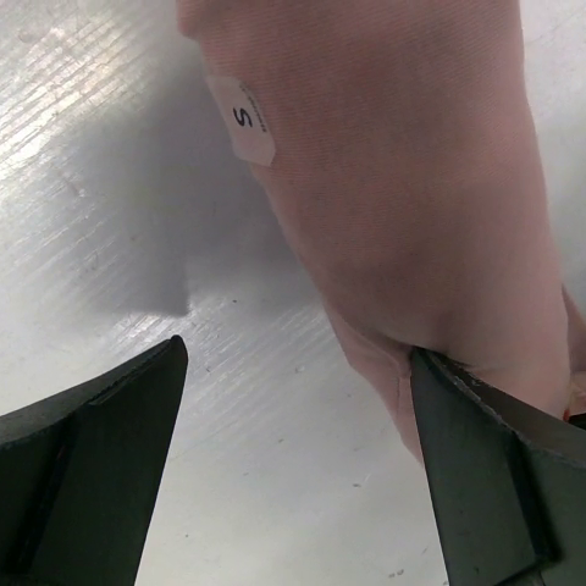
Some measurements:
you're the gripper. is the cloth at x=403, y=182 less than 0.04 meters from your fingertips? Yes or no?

No

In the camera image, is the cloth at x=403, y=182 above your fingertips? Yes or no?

Yes

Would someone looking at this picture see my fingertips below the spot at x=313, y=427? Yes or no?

No

